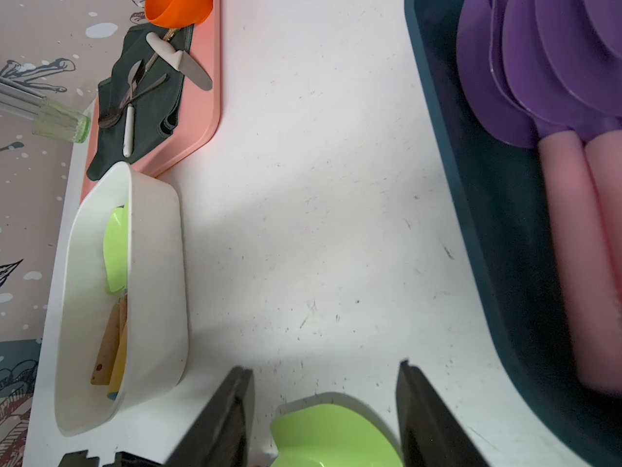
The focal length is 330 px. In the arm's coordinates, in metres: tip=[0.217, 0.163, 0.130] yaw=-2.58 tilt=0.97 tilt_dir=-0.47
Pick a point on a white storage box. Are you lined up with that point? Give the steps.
White storage box: at (155, 260)
Spot straight below the gripper: (449, 348)
Gap right in the picture ≈ -0.269 m
Gap up in the picture ≈ 0.063 m
Picture right, in the arm's axes = (cos(yaw), sin(yaw)) = (cos(-2.58), sin(-2.58)) = (-0.846, -0.533)
Picture up, in the arm's axes = (-sin(yaw), cos(yaw)) = (0.533, -0.846)
Move = gap right * picture right + gap up * picture up = -0.269 * (-0.846, -0.533) + 0.063 * (0.533, -0.846) = (0.261, 0.090) m
Target = tip + move = (0.217, 0.163) + (0.261, 0.090) = (0.478, 0.253) m
Distance to move = sqrt(0.261^2 + 0.090^2) = 0.276 m
Lined up (within 0.02 m)? 0.276 >= 0.02, so no
